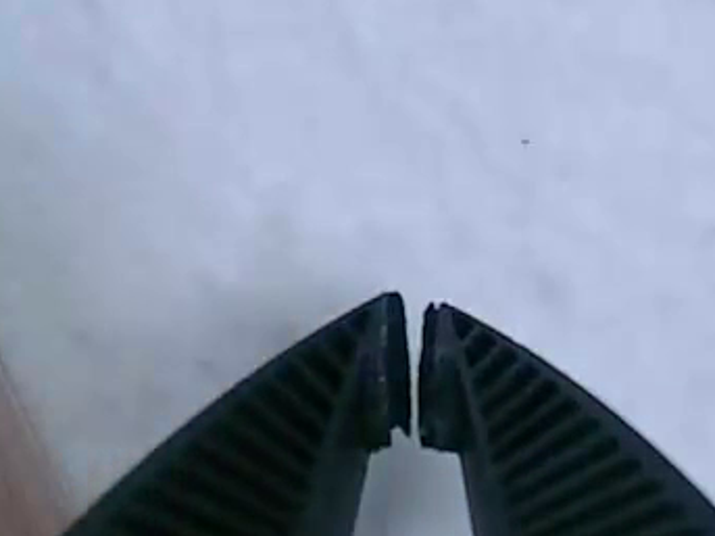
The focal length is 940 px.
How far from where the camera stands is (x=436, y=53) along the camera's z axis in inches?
5.71

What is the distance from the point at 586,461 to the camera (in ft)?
0.327

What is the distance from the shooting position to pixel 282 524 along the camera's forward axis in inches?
3.74

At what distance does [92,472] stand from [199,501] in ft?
0.224

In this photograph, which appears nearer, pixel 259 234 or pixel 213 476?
pixel 213 476

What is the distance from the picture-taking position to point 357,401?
0.376 feet

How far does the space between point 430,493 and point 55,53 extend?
0.094m

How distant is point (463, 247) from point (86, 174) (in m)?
0.063

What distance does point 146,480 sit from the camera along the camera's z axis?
0.100m

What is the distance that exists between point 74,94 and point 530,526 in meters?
0.106

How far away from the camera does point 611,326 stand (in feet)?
0.460

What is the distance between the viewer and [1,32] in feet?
0.532

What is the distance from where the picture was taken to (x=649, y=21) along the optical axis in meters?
0.137

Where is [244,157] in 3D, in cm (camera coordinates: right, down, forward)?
(-1.8, -1.8, 15.3)

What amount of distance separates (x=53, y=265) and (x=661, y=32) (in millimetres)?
104

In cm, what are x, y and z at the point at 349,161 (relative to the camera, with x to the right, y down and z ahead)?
(-0.1, -1.7, 14.9)

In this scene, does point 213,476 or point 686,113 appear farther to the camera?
point 686,113

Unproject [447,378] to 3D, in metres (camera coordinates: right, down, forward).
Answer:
(0.011, 0.014, 0.119)

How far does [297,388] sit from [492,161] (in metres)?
0.050

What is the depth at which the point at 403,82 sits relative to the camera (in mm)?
146

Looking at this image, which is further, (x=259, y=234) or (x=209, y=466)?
(x=259, y=234)
